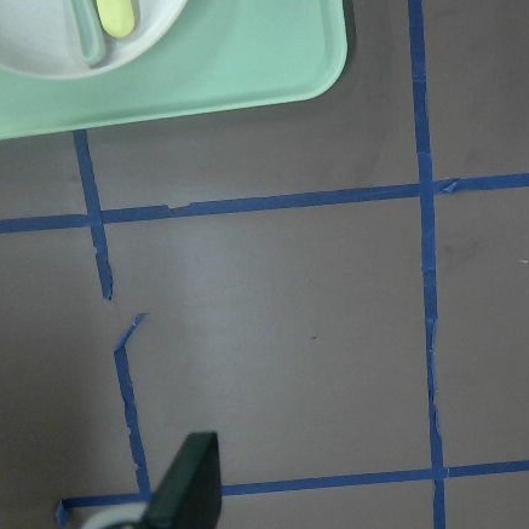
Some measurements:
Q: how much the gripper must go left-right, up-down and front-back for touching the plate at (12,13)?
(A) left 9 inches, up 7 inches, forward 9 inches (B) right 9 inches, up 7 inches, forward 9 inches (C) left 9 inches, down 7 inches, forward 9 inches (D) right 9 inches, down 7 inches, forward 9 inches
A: A
